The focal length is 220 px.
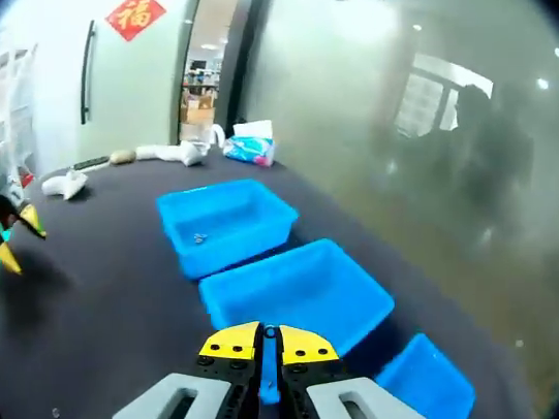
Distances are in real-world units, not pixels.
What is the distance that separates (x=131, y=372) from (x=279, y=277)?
0.187 metres

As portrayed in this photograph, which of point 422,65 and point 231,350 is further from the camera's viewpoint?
point 422,65

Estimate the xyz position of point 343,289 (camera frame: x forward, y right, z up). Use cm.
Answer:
(24.2, 7.8, -9.5)

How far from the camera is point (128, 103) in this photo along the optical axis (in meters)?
1.149

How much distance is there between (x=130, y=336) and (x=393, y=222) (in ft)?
1.430

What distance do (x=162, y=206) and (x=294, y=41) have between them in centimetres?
52.1

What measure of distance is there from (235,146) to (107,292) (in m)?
0.459

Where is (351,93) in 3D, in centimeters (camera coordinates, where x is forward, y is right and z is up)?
(38.2, 14.8, 23.7)

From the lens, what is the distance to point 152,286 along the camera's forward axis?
207 millimetres

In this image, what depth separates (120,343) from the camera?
0.138m

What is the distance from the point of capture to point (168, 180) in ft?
1.353

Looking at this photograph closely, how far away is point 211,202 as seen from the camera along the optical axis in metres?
0.322

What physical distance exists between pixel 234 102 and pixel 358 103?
17.76 inches

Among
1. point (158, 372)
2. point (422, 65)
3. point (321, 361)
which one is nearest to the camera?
point (321, 361)

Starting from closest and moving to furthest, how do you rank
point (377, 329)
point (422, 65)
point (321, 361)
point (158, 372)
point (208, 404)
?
point (208, 404) < point (321, 361) < point (158, 372) < point (377, 329) < point (422, 65)

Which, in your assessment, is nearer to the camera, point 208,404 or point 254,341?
point 208,404

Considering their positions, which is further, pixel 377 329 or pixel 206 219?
pixel 206 219

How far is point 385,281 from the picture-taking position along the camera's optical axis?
0.295 meters

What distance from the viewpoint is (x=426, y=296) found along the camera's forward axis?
27.8 centimetres

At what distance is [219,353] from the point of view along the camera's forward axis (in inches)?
2.69

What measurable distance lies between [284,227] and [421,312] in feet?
0.805

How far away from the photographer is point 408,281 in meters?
0.304

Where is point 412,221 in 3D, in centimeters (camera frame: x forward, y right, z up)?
(34.1, 24.0, -1.8)
